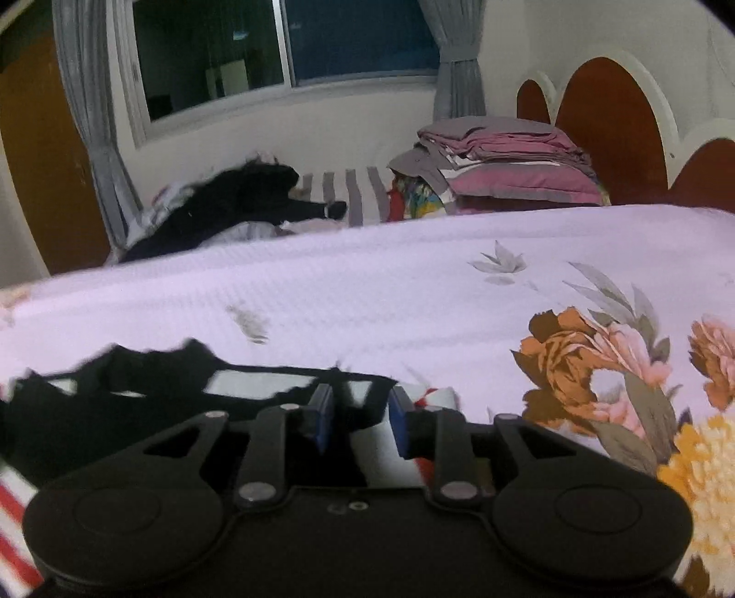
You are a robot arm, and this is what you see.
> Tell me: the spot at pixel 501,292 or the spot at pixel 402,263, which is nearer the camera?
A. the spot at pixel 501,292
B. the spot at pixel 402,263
A. the spot at pixel 501,292
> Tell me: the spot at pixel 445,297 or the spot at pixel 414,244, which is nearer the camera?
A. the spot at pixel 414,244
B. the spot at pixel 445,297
B. the spot at pixel 445,297
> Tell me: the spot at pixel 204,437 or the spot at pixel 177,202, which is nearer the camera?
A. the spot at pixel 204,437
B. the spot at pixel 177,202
A. the spot at pixel 204,437
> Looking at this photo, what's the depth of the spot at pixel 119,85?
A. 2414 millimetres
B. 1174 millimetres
B. 1174 millimetres
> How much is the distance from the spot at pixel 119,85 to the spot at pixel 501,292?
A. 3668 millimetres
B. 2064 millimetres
B. 2064 millimetres
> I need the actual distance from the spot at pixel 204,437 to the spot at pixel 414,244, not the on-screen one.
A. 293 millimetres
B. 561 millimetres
A. 293 millimetres
